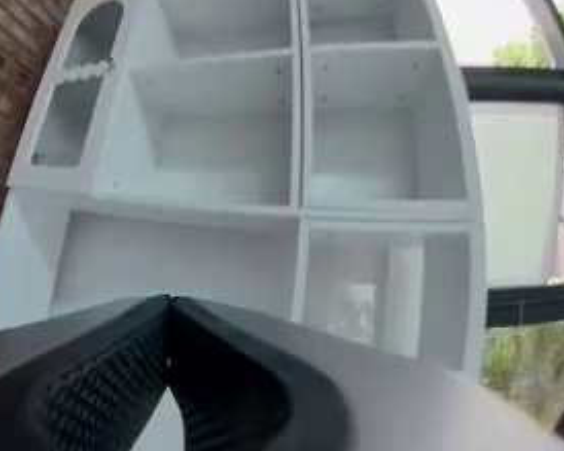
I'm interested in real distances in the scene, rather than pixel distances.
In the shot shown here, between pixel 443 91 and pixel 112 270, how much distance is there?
0.90m

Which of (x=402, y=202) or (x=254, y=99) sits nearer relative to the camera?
(x=402, y=202)

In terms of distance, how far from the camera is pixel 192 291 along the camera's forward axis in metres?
0.79

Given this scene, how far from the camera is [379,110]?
30.25 inches

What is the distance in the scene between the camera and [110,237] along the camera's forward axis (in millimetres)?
815

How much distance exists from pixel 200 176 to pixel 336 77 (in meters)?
0.41

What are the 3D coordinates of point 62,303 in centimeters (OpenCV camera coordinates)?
(-63.0, 27.2, 79.6)

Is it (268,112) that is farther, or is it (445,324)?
(268,112)

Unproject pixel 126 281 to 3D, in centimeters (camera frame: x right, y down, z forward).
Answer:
(-41.3, 17.0, 79.8)

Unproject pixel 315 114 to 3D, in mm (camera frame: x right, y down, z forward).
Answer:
(95, -275, 779)

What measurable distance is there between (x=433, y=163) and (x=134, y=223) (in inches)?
29.52

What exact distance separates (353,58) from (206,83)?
12.91 inches

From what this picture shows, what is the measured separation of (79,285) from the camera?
0.80 metres

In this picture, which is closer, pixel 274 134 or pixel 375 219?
pixel 375 219

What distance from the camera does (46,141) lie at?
0.60 metres

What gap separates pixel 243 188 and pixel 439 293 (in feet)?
1.55

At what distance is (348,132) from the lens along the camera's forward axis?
2.524ft

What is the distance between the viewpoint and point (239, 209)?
0.53 meters

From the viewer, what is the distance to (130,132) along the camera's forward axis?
643mm

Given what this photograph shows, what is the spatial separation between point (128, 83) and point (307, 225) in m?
0.51

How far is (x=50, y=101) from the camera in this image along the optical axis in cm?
59.0
